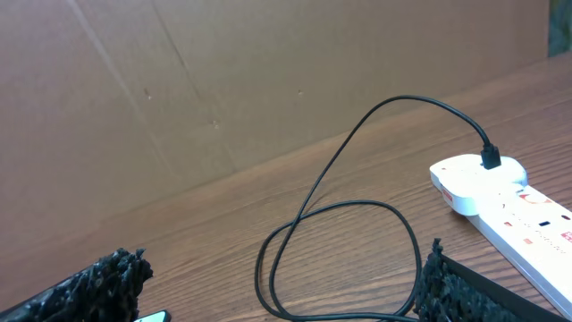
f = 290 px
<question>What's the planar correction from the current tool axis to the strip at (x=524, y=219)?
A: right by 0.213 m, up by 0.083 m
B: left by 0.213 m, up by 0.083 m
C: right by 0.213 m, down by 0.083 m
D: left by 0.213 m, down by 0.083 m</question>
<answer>C</answer>
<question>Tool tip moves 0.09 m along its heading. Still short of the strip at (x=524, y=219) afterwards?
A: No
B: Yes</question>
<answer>B</answer>
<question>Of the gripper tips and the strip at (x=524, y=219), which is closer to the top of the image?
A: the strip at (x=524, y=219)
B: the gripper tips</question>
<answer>A</answer>
